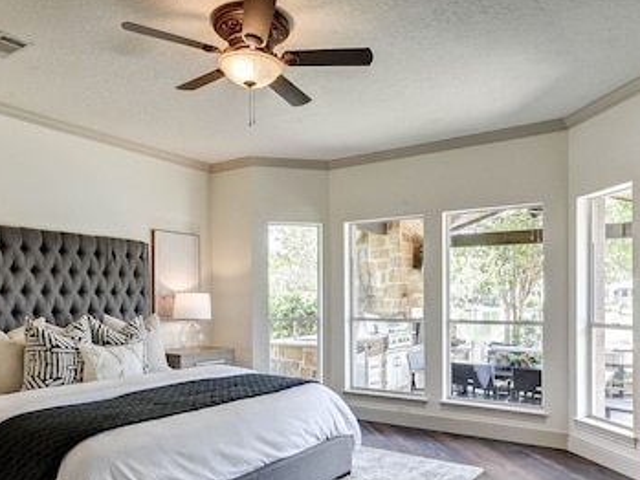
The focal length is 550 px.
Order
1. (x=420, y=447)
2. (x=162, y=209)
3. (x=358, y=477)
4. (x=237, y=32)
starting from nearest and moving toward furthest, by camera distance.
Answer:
(x=237, y=32) < (x=358, y=477) < (x=420, y=447) < (x=162, y=209)

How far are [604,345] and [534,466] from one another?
1.13 m

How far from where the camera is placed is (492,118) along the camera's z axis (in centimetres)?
461

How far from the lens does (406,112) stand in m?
4.46

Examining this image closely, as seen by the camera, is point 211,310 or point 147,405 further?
point 211,310

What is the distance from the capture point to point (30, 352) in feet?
11.3

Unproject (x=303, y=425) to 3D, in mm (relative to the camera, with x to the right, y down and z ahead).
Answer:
(-101, 1167, 3315)

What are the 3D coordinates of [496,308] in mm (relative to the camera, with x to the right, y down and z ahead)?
(1632, 646, 4976)

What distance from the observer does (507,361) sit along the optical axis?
4.89 m

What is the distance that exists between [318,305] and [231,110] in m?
2.30

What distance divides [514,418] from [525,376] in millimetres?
388

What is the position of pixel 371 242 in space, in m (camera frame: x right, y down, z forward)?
(0.55, 0.05, 5.78)

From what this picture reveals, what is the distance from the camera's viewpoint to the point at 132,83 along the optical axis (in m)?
3.85

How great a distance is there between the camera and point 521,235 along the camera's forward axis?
4885 mm

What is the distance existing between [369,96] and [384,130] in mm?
882

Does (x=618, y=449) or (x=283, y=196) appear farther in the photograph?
(x=283, y=196)

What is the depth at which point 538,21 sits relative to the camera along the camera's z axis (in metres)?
3.02

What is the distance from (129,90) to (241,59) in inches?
63.2

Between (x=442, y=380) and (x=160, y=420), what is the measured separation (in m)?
3.17

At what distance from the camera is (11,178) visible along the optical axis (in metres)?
4.34

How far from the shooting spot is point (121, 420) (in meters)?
2.60

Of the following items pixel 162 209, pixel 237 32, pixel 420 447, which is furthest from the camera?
pixel 162 209

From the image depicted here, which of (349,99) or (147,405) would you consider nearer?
(147,405)
